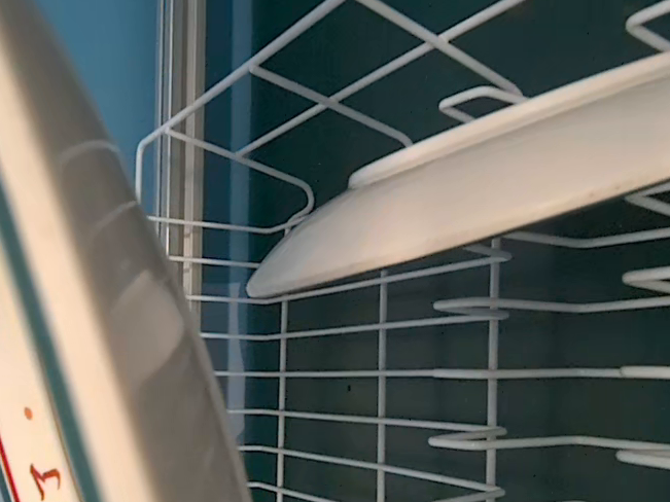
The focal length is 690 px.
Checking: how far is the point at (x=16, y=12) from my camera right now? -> The depth of the point at (x=16, y=12) is 7.1 cm.
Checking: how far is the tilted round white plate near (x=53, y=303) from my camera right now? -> The depth of the tilted round white plate near (x=53, y=303) is 6.0 cm.
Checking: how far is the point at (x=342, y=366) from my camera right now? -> The depth of the point at (x=342, y=366) is 44.0 cm.
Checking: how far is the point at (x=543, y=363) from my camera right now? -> The depth of the point at (x=543, y=363) is 32.5 cm.
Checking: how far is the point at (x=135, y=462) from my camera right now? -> The depth of the point at (x=135, y=462) is 5.9 cm.
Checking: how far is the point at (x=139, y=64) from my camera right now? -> The depth of the point at (x=139, y=64) is 52.9 cm.
